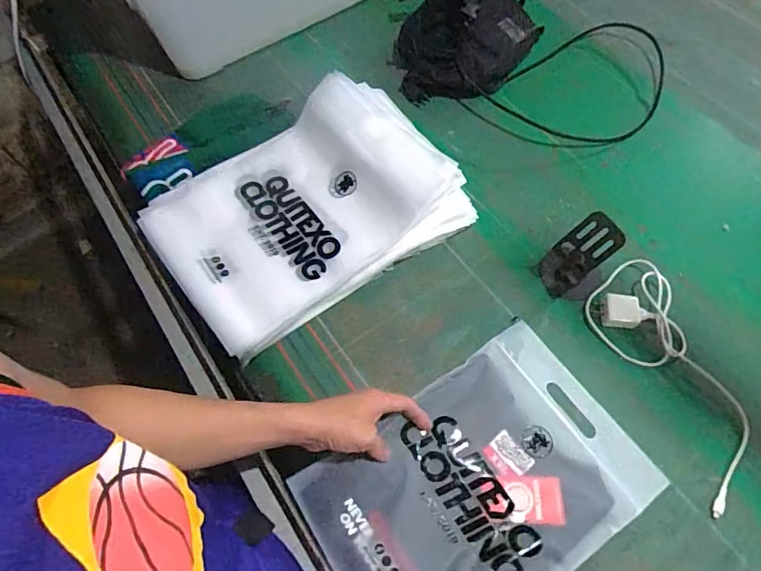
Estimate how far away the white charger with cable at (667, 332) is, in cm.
58.7
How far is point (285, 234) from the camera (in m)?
0.62
